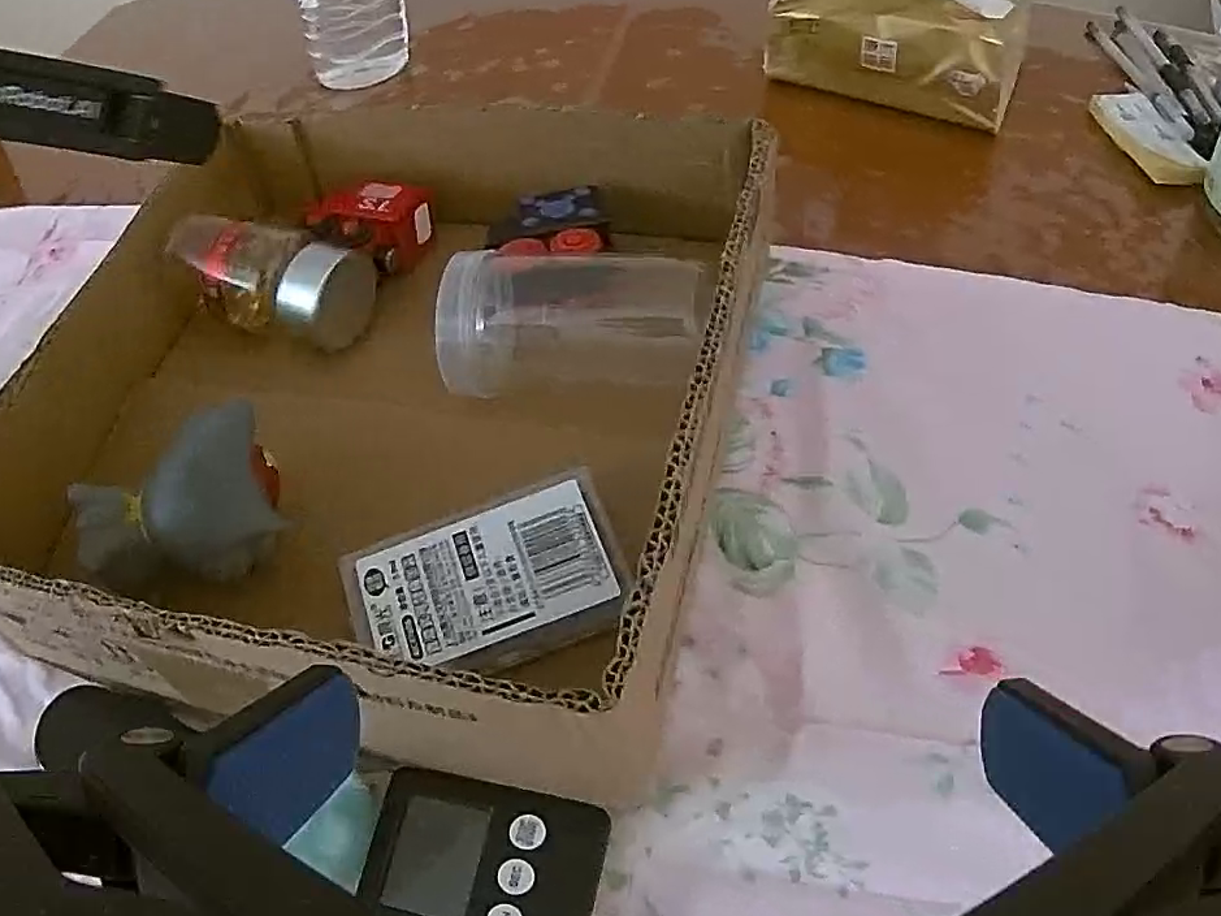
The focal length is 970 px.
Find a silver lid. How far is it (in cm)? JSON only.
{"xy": [327, 289], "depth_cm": 34.5}
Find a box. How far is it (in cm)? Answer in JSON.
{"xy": [861, 30], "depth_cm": 45.8}
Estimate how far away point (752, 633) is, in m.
0.305
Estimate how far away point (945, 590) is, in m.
0.311
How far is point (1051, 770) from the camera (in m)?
0.108
